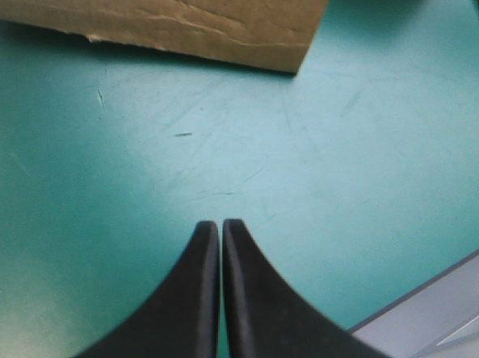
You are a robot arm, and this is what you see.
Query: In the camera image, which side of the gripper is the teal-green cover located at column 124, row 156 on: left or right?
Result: Left
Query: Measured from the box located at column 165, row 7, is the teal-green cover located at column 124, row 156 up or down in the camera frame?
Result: Down
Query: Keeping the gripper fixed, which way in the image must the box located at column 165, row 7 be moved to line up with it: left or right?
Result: Right
